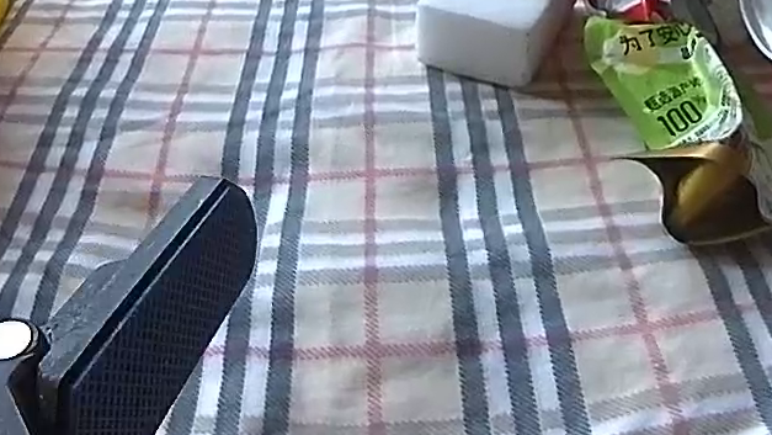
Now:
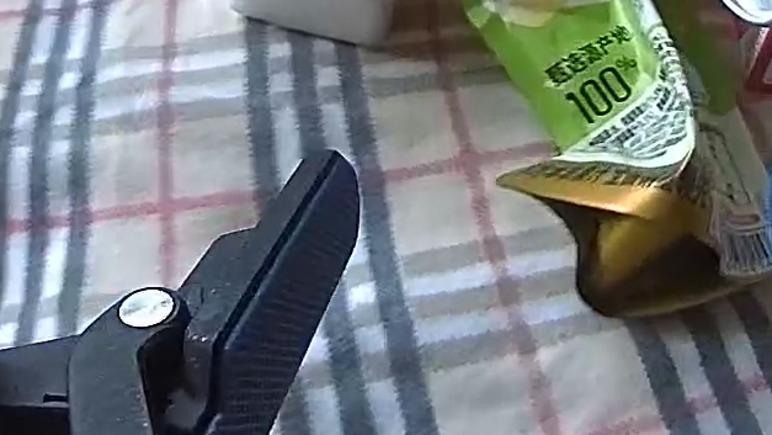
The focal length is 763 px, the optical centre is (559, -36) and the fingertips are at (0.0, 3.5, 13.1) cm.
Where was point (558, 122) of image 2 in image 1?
[650, 135]
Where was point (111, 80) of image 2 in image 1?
[324, 96]
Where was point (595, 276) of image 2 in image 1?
[676, 214]
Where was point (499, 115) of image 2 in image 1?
[608, 135]
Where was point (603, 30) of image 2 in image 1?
[684, 79]
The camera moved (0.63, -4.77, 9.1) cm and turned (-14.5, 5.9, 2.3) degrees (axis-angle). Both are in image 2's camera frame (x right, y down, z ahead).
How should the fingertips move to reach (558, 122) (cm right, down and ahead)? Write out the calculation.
In image 1: (650, 135)
Lens distortion: small
Corrected for the turn = (650, 135) rotated by (14.5, -5.9, -2.3) degrees = (572, -64)
Parallax in y = -64 − 122 = -186 px
Pixels from centre = -64 − (-36) = -28 px
Depth = (focal length × move down − pixels from centre × move ahead) ÷ parallax = (763 × (-4.77) − (-28) × 9.1) ÷ (-186) = (-3639.51 − (-254.8)) ÷ (-186) = -3384.71 ÷ (-186) = 18.2 cm
Right of the camera = (x − centre x) × depth ÷ focal length = (558 − 559) × 18.2 ÷ 763 = 0.0 cm
Down from the camera = (y − centre y) × depth ÷ focal length = (122 − (-36)) × 18.2 ÷ 763 = 3.8 cm
Offset = (right, down, depth) − fingertips = (0.0, 3.8, 18.2) − (0.0, 3.5, 13.1) = (0.0, 0.3, 5.1) cm
Between the fingers? no
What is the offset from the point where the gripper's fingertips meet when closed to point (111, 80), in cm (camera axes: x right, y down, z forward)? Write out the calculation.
In image 1: (324, 96)
Lens distortion: significant, but it mostly cancels in the depth
Corrected for the turn = (324, 96) rotated by (14.5, -5.9, -2.3) degrees = (240, -86)
Parallax in y = -86 − 80 = -166 px
Pixels from centre = -86 − (-36) = -50 px
Depth = (focal length × move down − pixels from centre × move ahead) ÷ parallax = (763 × (-4.77) − (-50) × 9.1) ÷ (-166) = (-3639.51 − (-455)) ÷ (-166) = -3184.51 ÷ (-166) = 19.2 cm
Right of the camera ≈ -13.0 cm
Down from the camera ≈ 3.4 cm
Offset = (right, down, depth) − fingertips = (-13.0, 3.4, 19.2) − (0.0, 3.5, 13.1) = (-13.0, -0.1, 6.1) cm
Between the fingers? no
